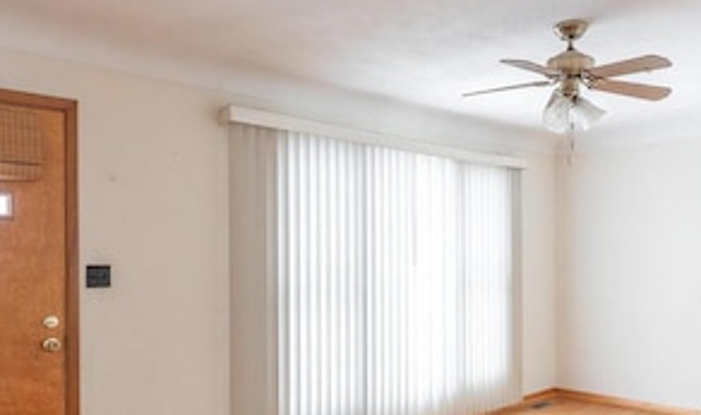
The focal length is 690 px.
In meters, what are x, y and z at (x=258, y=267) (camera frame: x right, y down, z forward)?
(-0.54, 0.37, 4.15)

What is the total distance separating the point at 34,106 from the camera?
351 cm

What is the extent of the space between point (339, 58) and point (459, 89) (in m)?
1.00

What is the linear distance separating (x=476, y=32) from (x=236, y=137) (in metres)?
1.55

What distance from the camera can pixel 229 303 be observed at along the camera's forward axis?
4.08 m

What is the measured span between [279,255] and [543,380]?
3.23 metres

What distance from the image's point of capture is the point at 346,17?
323 centimetres

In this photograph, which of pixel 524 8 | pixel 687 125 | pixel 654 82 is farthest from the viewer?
pixel 687 125

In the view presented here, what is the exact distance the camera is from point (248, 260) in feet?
13.5

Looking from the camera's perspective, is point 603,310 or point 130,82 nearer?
point 130,82

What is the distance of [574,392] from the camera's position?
615cm

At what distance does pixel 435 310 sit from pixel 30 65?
307cm

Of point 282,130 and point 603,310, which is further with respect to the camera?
point 603,310

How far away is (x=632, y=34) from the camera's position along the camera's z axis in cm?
333

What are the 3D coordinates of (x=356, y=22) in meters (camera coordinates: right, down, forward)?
(0.04, -0.83, 3.29)

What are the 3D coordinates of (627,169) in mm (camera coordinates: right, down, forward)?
(2445, -328, 5943)

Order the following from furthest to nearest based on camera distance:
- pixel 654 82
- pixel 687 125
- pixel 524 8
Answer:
pixel 687 125
pixel 654 82
pixel 524 8

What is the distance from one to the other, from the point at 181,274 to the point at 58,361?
0.77 metres

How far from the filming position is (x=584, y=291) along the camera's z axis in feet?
20.3

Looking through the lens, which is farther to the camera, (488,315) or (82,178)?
(488,315)

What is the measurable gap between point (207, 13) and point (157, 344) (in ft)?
5.70

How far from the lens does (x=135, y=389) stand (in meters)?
3.67

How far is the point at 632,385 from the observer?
5.74m
